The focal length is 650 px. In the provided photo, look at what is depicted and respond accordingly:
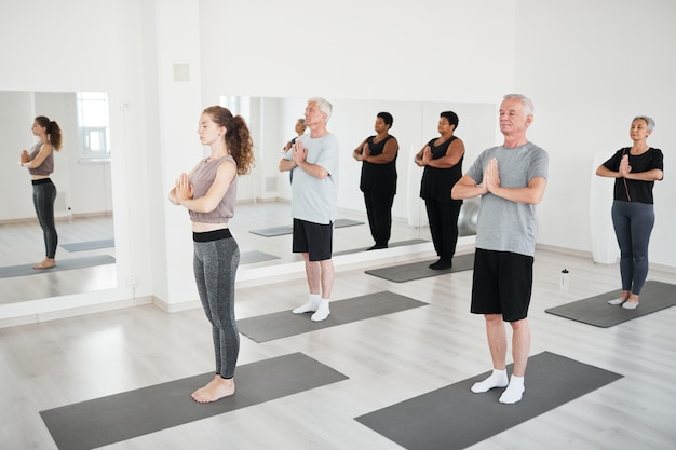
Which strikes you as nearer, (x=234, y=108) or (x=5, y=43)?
(x=5, y=43)

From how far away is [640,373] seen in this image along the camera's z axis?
145 inches

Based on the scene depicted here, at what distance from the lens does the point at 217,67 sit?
5.07 metres

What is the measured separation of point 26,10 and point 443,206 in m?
3.79

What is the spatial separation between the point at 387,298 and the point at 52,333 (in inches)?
96.9

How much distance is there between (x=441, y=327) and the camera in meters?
4.52

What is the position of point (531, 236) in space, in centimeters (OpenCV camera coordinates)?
(93, 6, 312)

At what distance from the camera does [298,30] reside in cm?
550

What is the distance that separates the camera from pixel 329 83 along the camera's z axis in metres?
5.77

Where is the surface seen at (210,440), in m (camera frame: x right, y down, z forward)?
(-0.56, 0.95, 2.87)

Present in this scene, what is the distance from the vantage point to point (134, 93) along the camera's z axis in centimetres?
477

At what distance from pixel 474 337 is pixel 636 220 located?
58.9 inches

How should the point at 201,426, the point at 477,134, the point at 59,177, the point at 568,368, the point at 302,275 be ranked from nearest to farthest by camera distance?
the point at 201,426
the point at 568,368
the point at 59,177
the point at 302,275
the point at 477,134

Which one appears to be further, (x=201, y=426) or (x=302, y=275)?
(x=302, y=275)

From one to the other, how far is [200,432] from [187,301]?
79.8 inches

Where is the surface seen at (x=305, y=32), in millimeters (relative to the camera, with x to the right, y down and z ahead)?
(-279, -1631, 5547)

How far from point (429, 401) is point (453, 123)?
337cm

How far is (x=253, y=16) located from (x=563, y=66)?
354 cm

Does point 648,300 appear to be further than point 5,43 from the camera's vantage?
Yes

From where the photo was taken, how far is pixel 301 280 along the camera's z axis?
576 centimetres

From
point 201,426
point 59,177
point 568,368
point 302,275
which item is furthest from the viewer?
point 302,275

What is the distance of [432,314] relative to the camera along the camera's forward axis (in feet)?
15.8

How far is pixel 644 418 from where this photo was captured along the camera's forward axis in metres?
3.13
